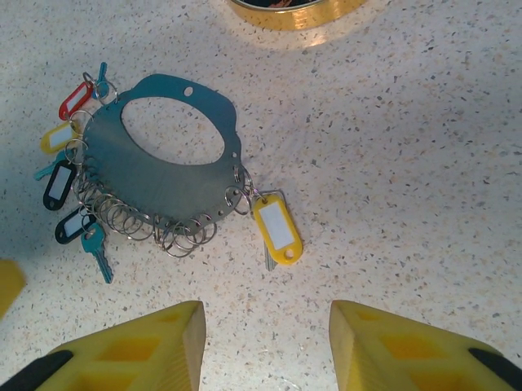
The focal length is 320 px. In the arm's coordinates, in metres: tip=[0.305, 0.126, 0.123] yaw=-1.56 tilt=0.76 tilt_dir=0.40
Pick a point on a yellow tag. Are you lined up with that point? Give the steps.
Yellow tag: pixel (274, 221)
Spot straight below the gripper: (328, 294)
Gap right in the picture ≈ -0.033 m
Gap up in the picture ≈ 0.046 m
Picture right, in the arm's axes = (cos(yaw), sin(yaw)) = (cos(-1.56), sin(-1.56)) = (0.011, -1.000)
Picture up, in the arm's axes = (-sin(yaw), cos(yaw)) = (1.000, 0.011)
Move = gap right × picture right + gap up × picture up = -0.033 × (0.011, -1.000) + 0.046 × (1.000, 0.011) = (0.046, 0.034) m
Target = tip + move = (0.305, 0.126) + (0.046, 0.034) = (0.351, 0.160) m
Distance to move = √(0.046² + 0.034²) = 0.057 m
Lined up (within 0.02 m)? 0.057 ≥ 0.02, so no
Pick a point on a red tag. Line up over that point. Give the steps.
Red tag: pixel (82, 93)
Spot straight below the gripper: (328, 294)
Gap right in the picture ≈ -0.225 m
Gap up in the picture ≈ 0.183 m
Picture right, in the arm's axes = (cos(yaw), sin(yaw)) = (cos(-1.56), sin(-1.56)) = (0.011, -1.000)
Picture up, in the arm's axes = (-sin(yaw), cos(yaw)) = (1.000, 0.011)
Move = gap right × picture right + gap up × picture up = -0.225 × (0.011, -1.000) + 0.183 × (1.000, 0.011) = (0.181, 0.227) m
Target = tip + move = (0.305, 0.126) + (0.181, 0.227) = (0.486, 0.353) m
Distance to move = √(0.181² + 0.227²) = 0.290 m
Lined up to begin with (within 0.02 m)? 0.290 ≥ 0.02, so no
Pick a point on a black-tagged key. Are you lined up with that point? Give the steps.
Black-tagged key: pixel (64, 173)
Spot straight below the gripper: (328, 294)
Gap right in the picture ≈ -0.236 m
Gap up in the picture ≈ 0.105 m
Picture right, in the arm's axes = (cos(yaw), sin(yaw)) = (cos(-1.56), sin(-1.56)) = (0.011, -1.000)
Picture up, in the arm's axes = (-sin(yaw), cos(yaw)) = (1.000, 0.011)
Move = gap right × picture right + gap up × picture up = -0.236 × (0.011, -1.000) + 0.105 × (1.000, 0.011) = (0.102, 0.237) m
Target = tip + move = (0.305, 0.126) + (0.102, 0.237) = (0.407, 0.363) m
Distance to move = √(0.102² + 0.237²) = 0.258 m
Lined up (within 0.02 m)? 0.258 ≥ 0.02, so no
